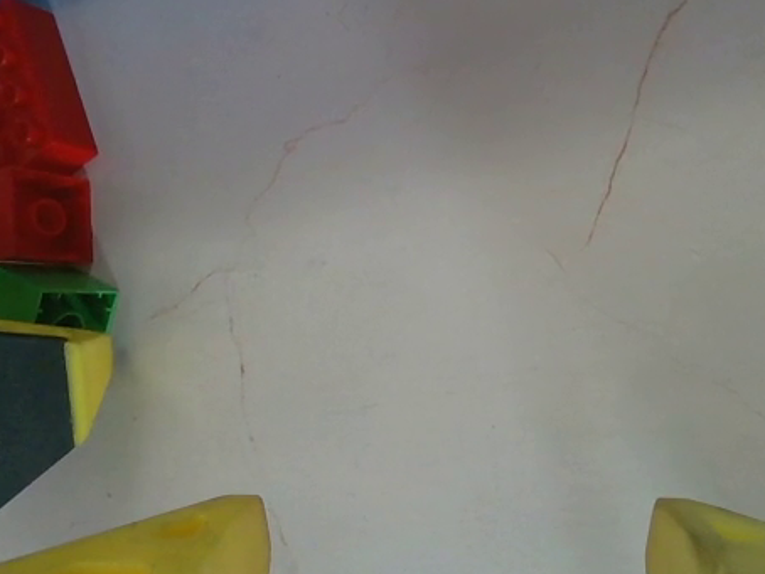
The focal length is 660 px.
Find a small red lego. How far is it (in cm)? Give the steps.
Location: (32, 212)
Edge pixels: (33, 170), (33, 261)
Apparent span = 261 − 170 = 91 px
Real span ≈ 3.2 cm
Depth = focal length × real span ÷ apparent span = 660 × 3.2 ÷ 91 = 23.2 cm
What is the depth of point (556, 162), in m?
0.182
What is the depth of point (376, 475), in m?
0.202
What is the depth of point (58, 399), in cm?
19.8
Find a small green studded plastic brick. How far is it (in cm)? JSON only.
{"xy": [32, 293], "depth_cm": 21.7}
